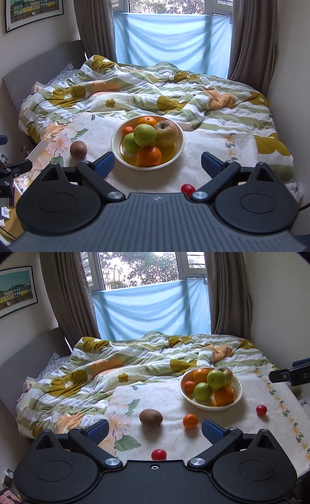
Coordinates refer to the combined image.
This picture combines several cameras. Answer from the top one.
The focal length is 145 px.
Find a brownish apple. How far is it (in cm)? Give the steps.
Pixel: (166, 133)
Endpoints: (165, 119), (167, 147)
Span in the image = sqrt((167 - 165)**2 + (147 - 119)**2) = 28 px
Physical span ~ 7.2 cm
Depth = focal length * physical span / span in the image = 145 * 7.2 / 28 = 37.3 cm
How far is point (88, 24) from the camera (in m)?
1.267
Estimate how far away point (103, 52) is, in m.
1.473
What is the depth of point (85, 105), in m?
0.917
